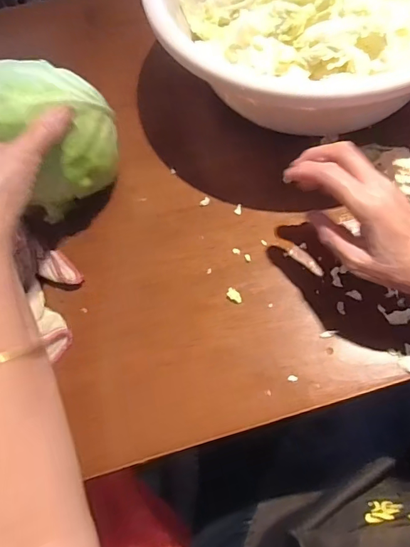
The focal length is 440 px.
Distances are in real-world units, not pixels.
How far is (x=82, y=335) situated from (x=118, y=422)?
8.4 cm

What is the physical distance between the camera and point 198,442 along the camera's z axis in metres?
0.386

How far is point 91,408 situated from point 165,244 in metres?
0.157

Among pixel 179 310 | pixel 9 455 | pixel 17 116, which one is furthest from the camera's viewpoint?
pixel 179 310

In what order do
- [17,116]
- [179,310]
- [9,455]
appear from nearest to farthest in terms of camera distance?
1. [9,455]
2. [17,116]
3. [179,310]

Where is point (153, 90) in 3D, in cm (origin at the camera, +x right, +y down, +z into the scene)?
(-6.2, -23.1, 54.3)

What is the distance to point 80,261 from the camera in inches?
18.07

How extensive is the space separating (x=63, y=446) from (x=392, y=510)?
1.067ft

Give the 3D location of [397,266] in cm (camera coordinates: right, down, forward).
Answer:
(13.8, -0.5, 30.0)

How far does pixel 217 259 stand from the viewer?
1.412 feet

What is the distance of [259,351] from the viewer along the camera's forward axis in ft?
1.292

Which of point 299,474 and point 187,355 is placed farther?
point 299,474

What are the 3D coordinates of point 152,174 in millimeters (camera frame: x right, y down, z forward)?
(-55, -111, 483)

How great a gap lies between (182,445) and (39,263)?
0.707 ft

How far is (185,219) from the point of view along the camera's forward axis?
45.4 cm

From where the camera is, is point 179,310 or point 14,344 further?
point 179,310

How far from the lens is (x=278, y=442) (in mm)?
625

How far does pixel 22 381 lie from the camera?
34.0 centimetres

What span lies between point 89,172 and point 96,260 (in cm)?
8.8

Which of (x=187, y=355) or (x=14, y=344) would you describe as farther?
(x=187, y=355)

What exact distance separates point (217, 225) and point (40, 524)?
0.872ft

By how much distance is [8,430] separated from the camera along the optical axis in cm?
32.9

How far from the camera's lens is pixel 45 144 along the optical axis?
0.366 metres
